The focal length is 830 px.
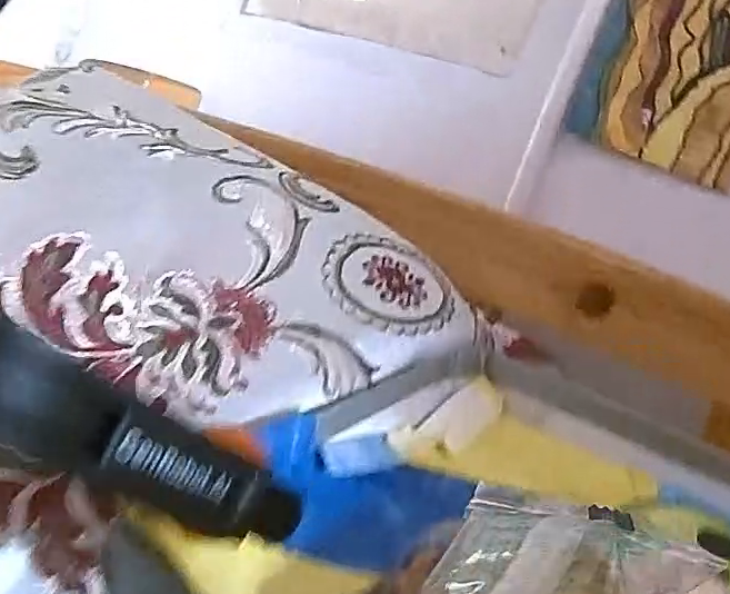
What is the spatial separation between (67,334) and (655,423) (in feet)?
0.934

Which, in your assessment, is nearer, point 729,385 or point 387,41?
point 729,385

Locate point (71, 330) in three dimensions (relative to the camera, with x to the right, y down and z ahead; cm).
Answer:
(-12.5, 1.1, 33.8)

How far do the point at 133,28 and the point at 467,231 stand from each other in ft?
1.513

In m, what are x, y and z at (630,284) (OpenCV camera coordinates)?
(0.146, -0.009, 0.446)

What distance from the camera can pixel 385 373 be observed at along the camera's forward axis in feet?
1.286

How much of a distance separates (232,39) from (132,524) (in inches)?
21.06

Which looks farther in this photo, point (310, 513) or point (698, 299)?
point (698, 299)

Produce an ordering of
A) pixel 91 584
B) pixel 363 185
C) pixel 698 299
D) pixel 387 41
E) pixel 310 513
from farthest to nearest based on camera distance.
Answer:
pixel 387 41 > pixel 363 185 > pixel 698 299 > pixel 310 513 > pixel 91 584

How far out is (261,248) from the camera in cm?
39.7

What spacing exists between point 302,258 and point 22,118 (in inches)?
6.87

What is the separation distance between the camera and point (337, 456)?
0.344 meters

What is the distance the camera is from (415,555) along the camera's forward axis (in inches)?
11.77

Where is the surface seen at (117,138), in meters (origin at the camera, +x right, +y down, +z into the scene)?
(-0.133, -0.087, 0.427)

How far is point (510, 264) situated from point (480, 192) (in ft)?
0.327

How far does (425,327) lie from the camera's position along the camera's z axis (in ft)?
1.364

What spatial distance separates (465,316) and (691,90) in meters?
0.218

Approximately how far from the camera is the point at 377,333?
39.5 centimetres

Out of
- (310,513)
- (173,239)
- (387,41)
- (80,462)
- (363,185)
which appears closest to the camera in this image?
(80,462)

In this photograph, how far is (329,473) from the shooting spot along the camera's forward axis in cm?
33.8

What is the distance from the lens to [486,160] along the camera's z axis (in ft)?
1.860

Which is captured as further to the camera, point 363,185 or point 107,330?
point 363,185

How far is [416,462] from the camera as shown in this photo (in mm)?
379
